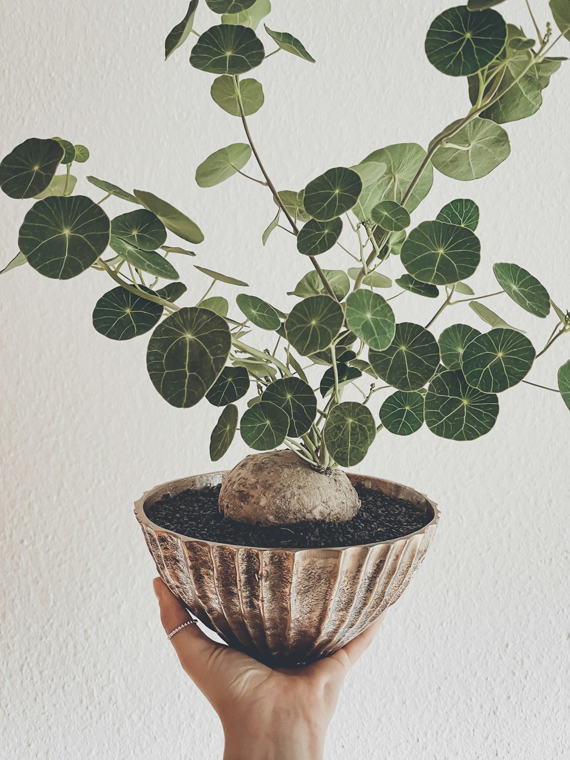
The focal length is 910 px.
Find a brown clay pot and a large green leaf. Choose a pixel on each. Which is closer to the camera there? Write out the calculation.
Brown clay pot: at (285, 581), depth ≈ 48.6 cm
Large green leaf: at (188, 355), depth ≈ 43.8 cm
Depths: 43.8 < 48.6
Closer: large green leaf
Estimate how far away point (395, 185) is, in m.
0.532
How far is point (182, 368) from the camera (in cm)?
43.7
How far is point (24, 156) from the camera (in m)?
0.445
